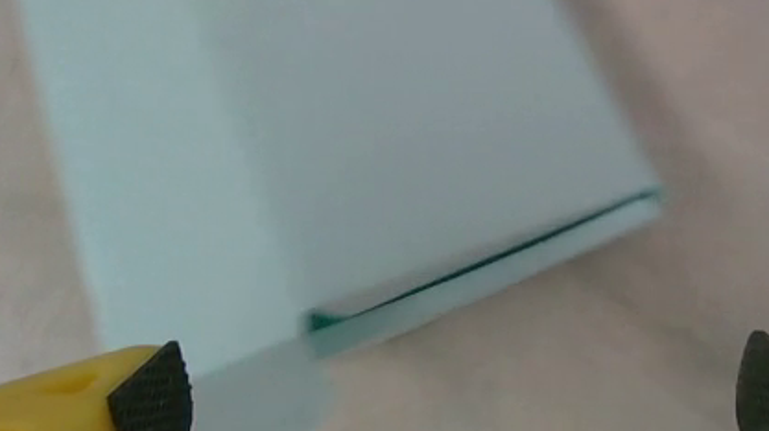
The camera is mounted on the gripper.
If you want to line up with the paper box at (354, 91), is it a left or a right move?
=> left
Tell me the along-axis distance from the gripper's tips to the paper box. Use centimeters.
=> 9.8 cm
